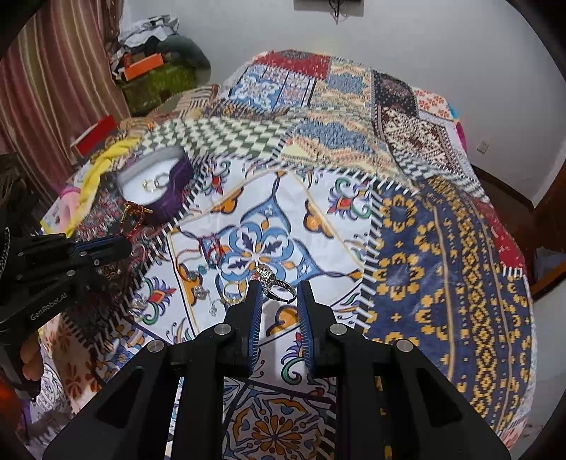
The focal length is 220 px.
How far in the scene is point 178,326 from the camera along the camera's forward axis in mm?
154

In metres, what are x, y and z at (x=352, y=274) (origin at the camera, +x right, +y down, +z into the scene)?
(0.063, 0.033, 0.170)

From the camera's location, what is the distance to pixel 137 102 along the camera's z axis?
46.79 inches

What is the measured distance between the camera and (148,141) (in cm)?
29.4

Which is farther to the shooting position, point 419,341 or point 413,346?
point 419,341

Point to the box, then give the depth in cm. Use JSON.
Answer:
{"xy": [173, 197], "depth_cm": 21.4}

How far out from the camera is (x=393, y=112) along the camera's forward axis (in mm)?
459

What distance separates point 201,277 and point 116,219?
0.511 ft

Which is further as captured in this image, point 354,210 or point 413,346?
point 354,210

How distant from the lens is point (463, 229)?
14.7 centimetres

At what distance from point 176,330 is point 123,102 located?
6.155ft

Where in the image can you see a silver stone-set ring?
(274, 283)

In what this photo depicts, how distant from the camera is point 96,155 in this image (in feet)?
2.097

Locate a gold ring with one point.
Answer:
(233,300)

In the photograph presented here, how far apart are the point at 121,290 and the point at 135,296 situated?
0.020 meters

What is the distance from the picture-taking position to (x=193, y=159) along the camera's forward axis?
269 millimetres

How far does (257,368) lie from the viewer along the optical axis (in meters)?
0.135

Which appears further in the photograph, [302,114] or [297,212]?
[302,114]

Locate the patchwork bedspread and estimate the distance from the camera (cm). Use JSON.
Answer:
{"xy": [424, 230], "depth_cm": 16.1}

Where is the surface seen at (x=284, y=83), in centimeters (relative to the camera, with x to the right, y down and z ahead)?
(2.6, -42.3, 51.2)

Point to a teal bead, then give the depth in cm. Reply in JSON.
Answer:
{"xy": [202, 269], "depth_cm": 18.5}

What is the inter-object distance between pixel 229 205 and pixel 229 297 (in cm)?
9.3
